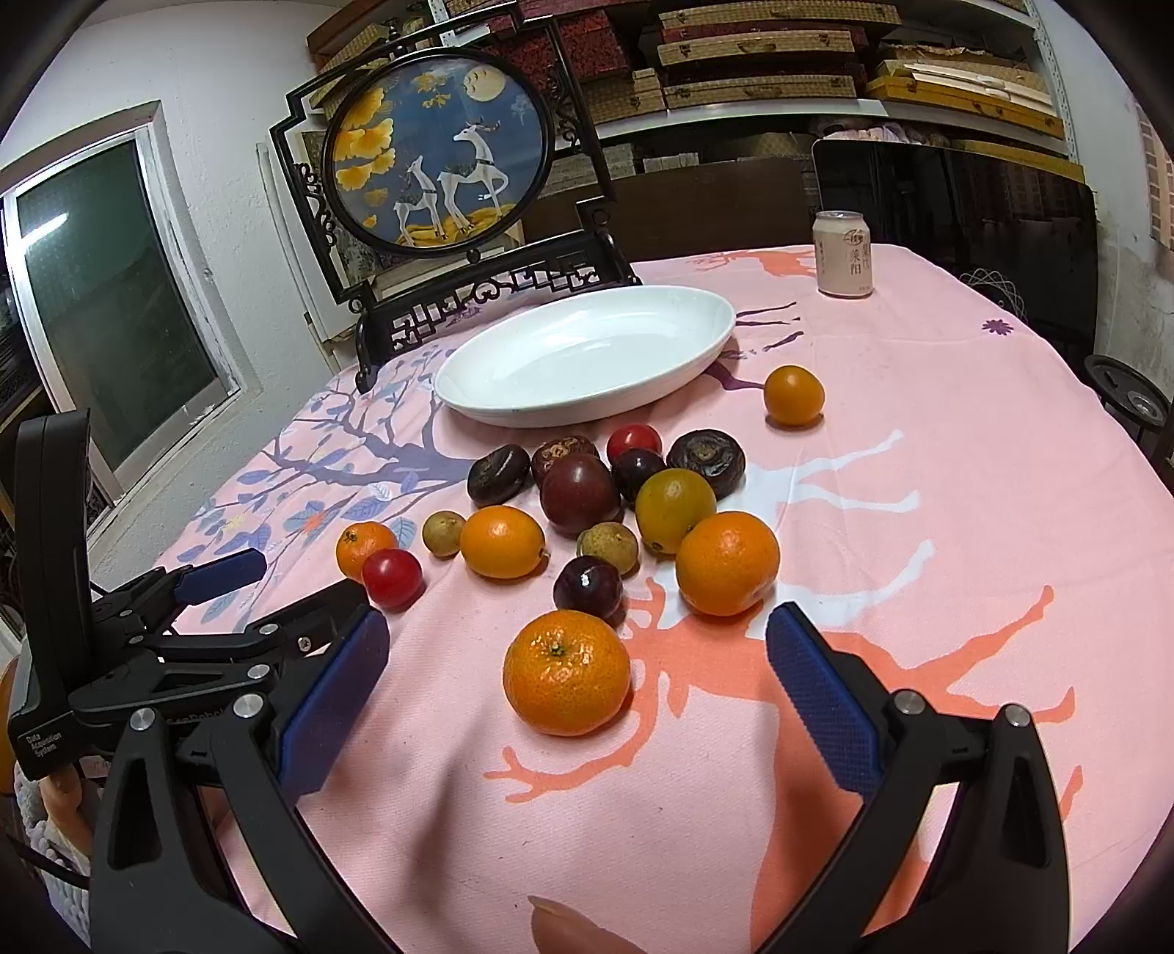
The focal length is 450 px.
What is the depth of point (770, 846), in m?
0.093
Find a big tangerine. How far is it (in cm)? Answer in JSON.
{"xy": [567, 672], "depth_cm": 13.5}
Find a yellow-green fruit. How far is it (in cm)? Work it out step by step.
Pixel: (673, 508)
Endpoints: (642, 537), (700, 475)
Size in the image = sqrt((700 - 642)^2 + (537 - 475)^2) = 85 px
Actual size ≈ 3.7 cm
Distance = focal length * actual size / size in the image = 450 * 3.7 / 85 = 19.6 cm
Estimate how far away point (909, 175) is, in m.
0.688
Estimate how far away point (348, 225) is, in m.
0.473
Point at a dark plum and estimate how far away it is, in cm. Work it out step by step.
Pixel: (588, 585)
Endpoints: (558, 576), (624, 598)
Size in the image = sqrt((624 - 558)^2 + (598 - 576)^2) = 70 px
Actual size ≈ 2.7 cm
Distance = focal length * actual size / size in the image = 450 * 2.7 / 70 = 17.4 cm
